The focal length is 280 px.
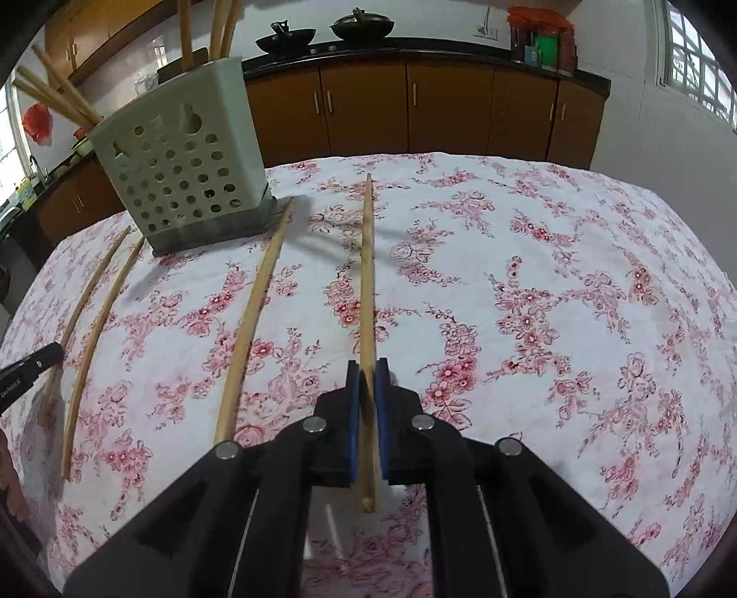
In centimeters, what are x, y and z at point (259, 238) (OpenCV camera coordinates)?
(-8.4, -4.9, 20.9)

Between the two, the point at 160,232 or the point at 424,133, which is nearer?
the point at 160,232

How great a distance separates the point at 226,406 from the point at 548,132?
167.4 cm

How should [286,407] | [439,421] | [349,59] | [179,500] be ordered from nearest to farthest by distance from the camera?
[179,500] → [439,421] → [286,407] → [349,59]

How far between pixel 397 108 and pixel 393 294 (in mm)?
1244

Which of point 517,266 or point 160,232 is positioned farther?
point 160,232

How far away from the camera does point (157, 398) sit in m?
0.123

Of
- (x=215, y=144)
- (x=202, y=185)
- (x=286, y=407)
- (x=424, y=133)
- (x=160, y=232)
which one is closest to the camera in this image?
(x=286, y=407)

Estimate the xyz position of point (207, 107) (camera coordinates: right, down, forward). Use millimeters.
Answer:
(-101, -122, 127)

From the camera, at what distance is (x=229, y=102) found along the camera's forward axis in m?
0.133

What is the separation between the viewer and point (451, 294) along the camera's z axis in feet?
0.525

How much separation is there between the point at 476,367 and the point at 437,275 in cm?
6.5

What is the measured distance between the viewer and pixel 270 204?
0.742 ft

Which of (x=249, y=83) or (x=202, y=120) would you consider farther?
(x=249, y=83)

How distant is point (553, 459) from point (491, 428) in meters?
0.036

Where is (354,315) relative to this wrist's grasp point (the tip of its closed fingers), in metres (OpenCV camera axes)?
(-0.008, -0.028, 0.025)

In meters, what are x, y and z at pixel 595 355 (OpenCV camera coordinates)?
(0.131, 0.032, 0.120)

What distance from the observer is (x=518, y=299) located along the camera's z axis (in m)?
0.153

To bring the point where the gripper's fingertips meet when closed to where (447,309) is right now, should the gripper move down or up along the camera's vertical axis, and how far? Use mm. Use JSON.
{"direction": "up", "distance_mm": 31}

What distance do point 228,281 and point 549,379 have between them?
206mm

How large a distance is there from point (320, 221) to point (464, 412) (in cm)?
17.1

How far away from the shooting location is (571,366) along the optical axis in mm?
119

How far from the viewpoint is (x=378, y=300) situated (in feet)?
0.525

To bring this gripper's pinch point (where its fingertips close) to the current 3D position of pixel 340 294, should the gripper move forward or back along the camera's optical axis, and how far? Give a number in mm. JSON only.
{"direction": "forward", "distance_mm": 35}

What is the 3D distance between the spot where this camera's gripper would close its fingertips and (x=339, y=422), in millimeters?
48

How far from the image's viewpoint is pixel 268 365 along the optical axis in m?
0.137

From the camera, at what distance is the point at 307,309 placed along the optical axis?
0.522 ft
